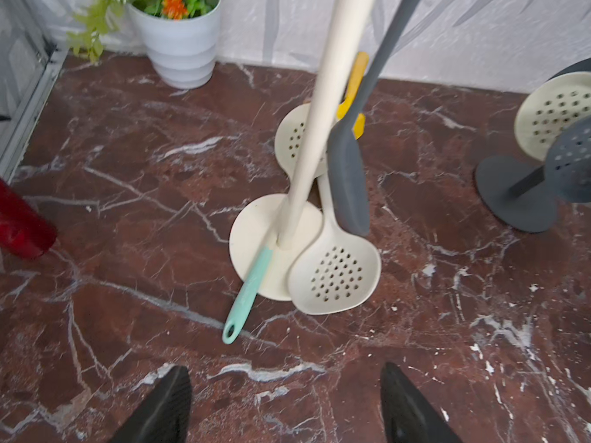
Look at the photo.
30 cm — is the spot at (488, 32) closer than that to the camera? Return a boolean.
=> false
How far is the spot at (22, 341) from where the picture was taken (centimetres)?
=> 29.0 cm
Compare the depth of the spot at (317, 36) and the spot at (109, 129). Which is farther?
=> the spot at (317, 36)
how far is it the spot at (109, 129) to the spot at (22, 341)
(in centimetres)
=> 27.0 cm
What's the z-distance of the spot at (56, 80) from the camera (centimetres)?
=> 43.5 cm
